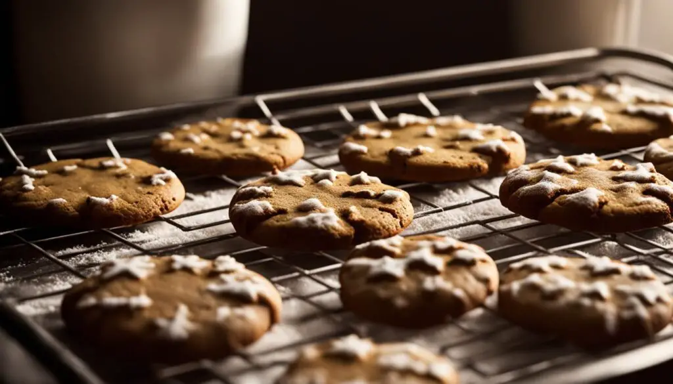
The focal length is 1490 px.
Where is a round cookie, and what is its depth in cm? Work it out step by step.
Location: (172, 307)
Endpoints: (61, 311), (279, 305)
Apparent size = √((279 − 61)² + (311 − 305)²) = 218 px
Physical size ≈ 7.4 cm
Depth = focal length × physical size / apparent size = 1490 × 7.4 / 218 = 50.6 cm
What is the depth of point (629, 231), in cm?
58.7
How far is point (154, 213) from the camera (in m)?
0.606
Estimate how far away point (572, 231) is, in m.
0.599
